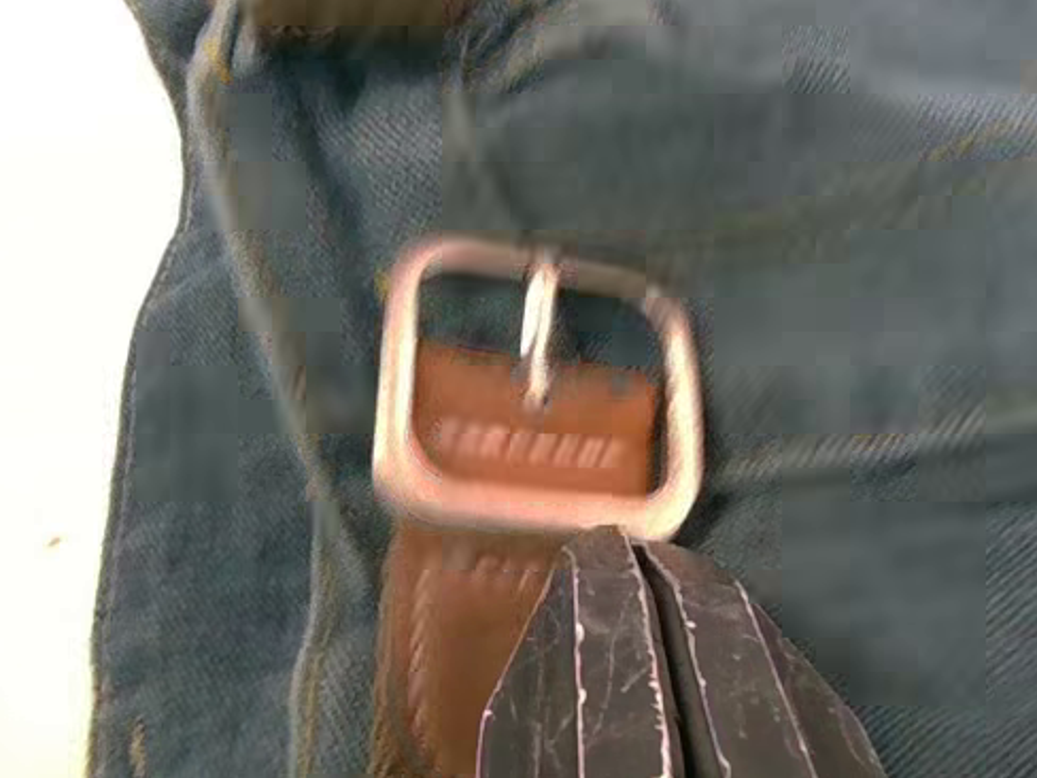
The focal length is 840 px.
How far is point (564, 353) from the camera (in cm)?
11.7
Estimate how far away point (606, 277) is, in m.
0.12
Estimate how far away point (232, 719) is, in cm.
10.4
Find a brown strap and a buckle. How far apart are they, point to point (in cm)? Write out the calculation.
Brown strap: at (462, 589), depth: about 9.7 cm
Buckle: at (434, 498), depth: about 10.1 cm
Difference across the image: about 1.1 cm
Depth difference = 10.1 - 9.7 = 0.4 cm
Distance = sqrt(difference across the image^2 + depth difference^2) = sqrt(1.1^2 + 0.4^2) = 1.2 cm
